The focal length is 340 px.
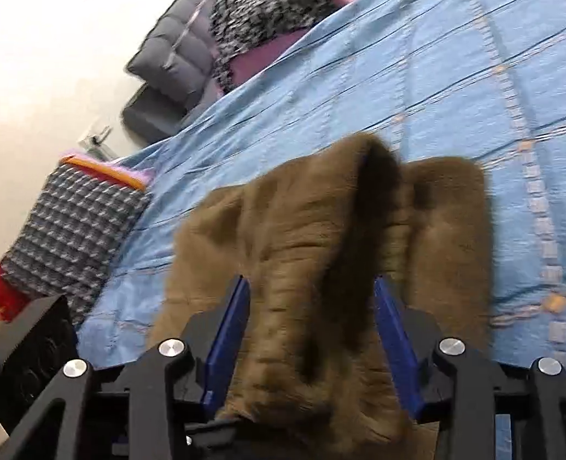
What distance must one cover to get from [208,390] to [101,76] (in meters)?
1.848

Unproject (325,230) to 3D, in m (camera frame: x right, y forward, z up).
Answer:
(0.021, 0.169, 0.000)

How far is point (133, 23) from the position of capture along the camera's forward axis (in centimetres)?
166.9

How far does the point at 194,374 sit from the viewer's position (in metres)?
0.075

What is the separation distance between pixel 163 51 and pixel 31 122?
744 mm

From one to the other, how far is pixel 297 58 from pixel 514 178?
24.46 inches

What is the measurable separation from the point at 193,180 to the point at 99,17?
1.610m

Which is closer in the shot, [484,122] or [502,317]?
[502,317]

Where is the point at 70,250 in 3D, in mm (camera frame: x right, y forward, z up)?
(-589, 797, -69)

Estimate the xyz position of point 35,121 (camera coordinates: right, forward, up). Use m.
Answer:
(-1.117, 1.144, 0.447)

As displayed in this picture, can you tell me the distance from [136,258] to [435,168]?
0.722 meters

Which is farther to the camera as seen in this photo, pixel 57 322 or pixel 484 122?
pixel 484 122

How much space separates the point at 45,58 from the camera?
1.203 m

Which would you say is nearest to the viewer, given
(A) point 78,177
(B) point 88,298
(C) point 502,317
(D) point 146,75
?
(C) point 502,317

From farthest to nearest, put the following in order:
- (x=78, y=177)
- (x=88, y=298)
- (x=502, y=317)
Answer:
(x=78, y=177), (x=88, y=298), (x=502, y=317)

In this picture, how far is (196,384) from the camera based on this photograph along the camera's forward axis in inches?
2.84

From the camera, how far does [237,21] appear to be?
1.137m

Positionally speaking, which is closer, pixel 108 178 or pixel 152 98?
pixel 108 178

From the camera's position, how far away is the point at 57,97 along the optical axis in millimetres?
1239

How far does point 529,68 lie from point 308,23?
0.947 metres

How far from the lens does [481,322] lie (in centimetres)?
15.1

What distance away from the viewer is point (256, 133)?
658 mm

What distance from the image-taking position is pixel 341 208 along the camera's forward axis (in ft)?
0.562
